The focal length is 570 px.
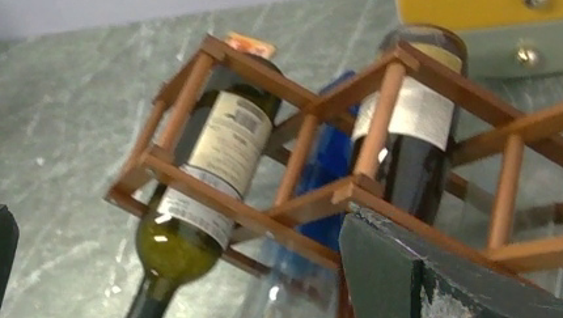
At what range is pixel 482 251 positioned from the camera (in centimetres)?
39.2

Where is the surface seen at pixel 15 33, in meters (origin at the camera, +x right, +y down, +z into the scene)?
(-0.481, -0.227, 0.964)

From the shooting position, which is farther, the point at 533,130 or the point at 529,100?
the point at 529,100

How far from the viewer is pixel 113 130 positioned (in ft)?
2.513

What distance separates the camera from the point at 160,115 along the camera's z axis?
0.542 meters

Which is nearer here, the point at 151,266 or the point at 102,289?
the point at 151,266

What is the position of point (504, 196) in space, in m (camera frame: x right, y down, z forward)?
(0.148, 0.025, 0.409)

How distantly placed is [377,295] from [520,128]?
34.1cm

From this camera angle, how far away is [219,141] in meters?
0.466

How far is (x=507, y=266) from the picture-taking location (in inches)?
14.92

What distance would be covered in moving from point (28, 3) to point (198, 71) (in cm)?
59.9

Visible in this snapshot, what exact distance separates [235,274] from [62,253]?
0.231 meters

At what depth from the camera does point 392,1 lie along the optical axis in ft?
2.515

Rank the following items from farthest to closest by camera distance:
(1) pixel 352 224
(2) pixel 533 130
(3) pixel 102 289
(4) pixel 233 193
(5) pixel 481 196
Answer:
(3) pixel 102 289
(5) pixel 481 196
(4) pixel 233 193
(2) pixel 533 130
(1) pixel 352 224

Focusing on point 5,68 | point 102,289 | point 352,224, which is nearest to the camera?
point 352,224

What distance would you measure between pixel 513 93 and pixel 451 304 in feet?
1.953

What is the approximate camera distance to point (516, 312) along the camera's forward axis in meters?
0.082

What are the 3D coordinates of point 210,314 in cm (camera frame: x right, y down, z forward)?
(-7.5, 16.0, 58.1)

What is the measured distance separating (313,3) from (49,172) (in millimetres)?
438

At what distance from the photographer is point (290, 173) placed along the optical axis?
46.2 centimetres

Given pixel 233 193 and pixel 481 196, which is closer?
pixel 233 193

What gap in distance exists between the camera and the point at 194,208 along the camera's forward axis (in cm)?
44.0

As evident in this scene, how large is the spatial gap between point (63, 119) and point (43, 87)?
0.098 meters
